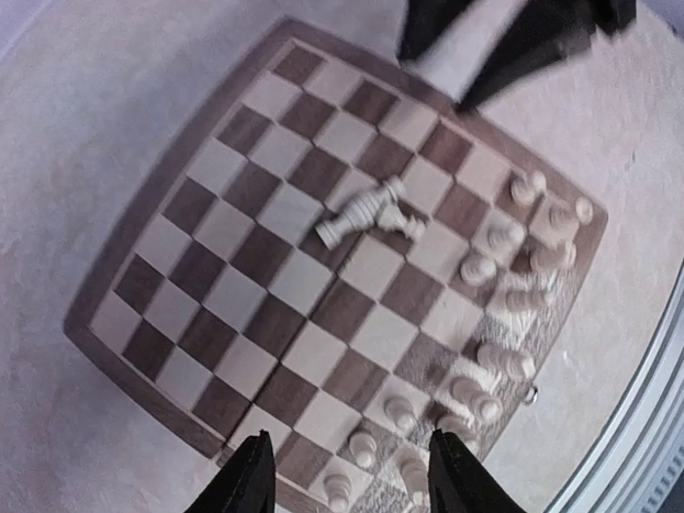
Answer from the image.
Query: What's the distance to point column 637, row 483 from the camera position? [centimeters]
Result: approximately 22.5 cm
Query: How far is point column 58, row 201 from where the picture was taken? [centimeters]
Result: approximately 26.3 cm
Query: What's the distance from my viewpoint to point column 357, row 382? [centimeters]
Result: approximately 22.0 cm
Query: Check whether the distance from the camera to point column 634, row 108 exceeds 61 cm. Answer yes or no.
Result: no
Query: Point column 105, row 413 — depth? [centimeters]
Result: approximately 23.9 cm
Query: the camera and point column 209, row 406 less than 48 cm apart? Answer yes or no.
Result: yes
